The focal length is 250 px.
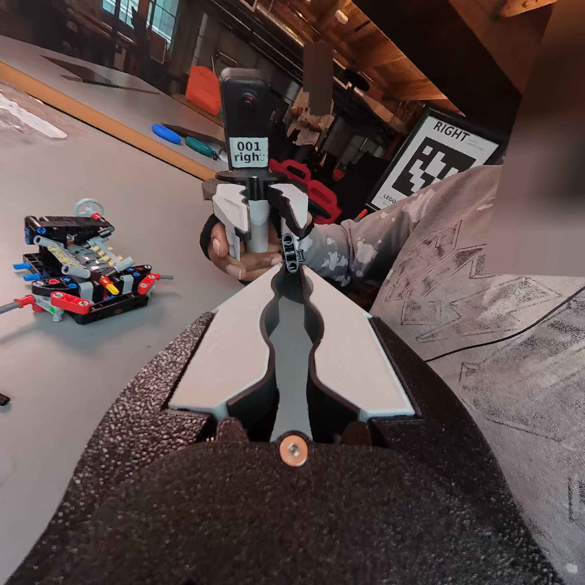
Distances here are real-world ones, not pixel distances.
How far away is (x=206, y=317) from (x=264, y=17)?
6.749 meters

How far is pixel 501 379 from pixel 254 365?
0.208 metres

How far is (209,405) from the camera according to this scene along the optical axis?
0.064 meters

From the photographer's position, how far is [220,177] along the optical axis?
23.8 cm

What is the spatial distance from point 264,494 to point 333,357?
0.134ft

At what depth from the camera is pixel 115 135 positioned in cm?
53.9

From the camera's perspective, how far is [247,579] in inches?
1.45

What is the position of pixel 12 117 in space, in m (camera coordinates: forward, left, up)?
(0.368, 0.419, 0.262)

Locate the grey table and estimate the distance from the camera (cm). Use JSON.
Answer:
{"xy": [126, 364], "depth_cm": 18.8}

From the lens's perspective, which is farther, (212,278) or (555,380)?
(212,278)

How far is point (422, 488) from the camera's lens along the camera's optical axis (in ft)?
0.152

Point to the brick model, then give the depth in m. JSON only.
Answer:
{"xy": [82, 281], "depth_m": 0.198}

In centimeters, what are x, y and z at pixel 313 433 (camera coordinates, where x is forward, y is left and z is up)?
(22.0, -1.9, -12.6)

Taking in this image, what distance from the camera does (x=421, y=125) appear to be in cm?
69.2

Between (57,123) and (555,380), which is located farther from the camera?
(57,123)

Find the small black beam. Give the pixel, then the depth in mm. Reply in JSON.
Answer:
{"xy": [290, 253], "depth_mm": 142}

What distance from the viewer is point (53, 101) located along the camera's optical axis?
0.492m

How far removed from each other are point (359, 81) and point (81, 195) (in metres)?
4.158

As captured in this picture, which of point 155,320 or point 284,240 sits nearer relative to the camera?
point 284,240

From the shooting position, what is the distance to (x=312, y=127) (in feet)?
9.967
